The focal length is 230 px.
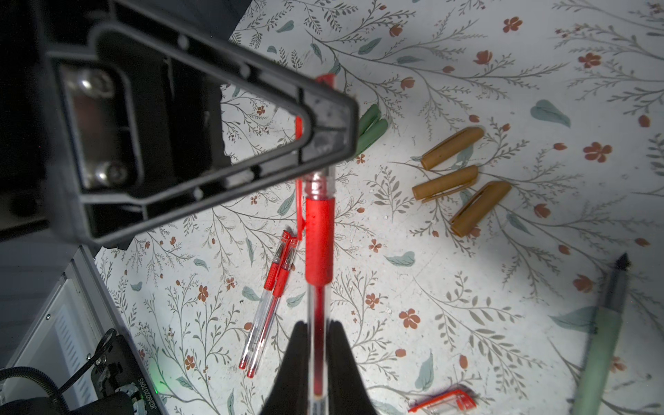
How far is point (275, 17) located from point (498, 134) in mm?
363

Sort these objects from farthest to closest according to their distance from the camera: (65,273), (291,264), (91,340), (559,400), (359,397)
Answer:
1. (65,273)
2. (91,340)
3. (291,264)
4. (559,400)
5. (359,397)

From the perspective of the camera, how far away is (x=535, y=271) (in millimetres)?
188

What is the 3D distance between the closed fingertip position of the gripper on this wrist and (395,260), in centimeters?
15.2

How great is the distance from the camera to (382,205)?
0.808ft

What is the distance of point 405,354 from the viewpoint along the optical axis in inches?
8.20

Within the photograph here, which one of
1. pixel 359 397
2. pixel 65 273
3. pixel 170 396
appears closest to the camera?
pixel 359 397

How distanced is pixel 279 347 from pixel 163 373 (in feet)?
0.58

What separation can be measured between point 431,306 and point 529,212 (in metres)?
0.11

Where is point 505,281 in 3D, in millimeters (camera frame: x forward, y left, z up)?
(194, -154, -61)

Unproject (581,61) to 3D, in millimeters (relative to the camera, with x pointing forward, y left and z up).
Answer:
(208, -233, 119)

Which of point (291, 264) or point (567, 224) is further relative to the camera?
point (291, 264)

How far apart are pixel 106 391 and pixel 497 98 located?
57.5 cm

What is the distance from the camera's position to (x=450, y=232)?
0.712ft

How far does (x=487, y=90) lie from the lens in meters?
0.23

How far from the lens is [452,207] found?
22.1 centimetres

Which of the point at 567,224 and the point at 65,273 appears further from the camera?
the point at 65,273

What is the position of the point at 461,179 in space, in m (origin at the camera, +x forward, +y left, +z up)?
(0.215, -0.129, 0.021)

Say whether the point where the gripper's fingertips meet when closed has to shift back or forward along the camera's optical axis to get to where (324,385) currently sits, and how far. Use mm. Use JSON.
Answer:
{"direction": "back", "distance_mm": 31}

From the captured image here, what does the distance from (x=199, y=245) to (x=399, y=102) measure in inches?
12.36

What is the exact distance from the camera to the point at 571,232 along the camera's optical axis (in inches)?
7.29

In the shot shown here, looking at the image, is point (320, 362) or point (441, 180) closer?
point (320, 362)

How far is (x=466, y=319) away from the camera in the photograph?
19.8cm

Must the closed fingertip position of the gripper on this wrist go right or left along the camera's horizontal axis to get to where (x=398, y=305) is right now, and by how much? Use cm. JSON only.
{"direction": "right", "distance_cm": 7.2}

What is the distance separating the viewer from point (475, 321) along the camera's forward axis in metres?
0.20

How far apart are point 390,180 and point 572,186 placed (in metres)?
0.14

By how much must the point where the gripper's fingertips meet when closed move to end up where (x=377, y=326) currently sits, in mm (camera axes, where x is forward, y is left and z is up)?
(127, -53, -59)
